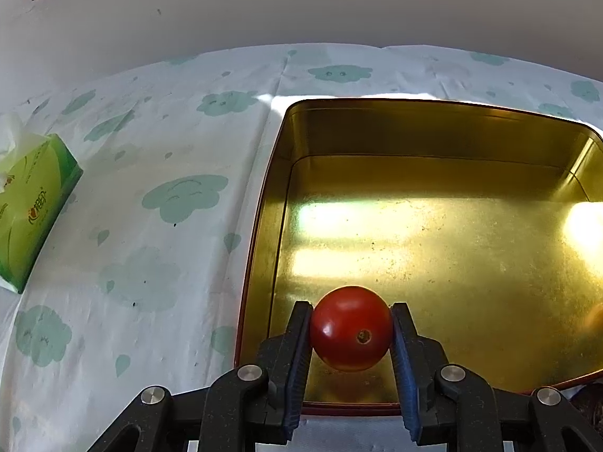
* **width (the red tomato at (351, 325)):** 0.027 m
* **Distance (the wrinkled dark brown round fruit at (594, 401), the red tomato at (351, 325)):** 0.132 m
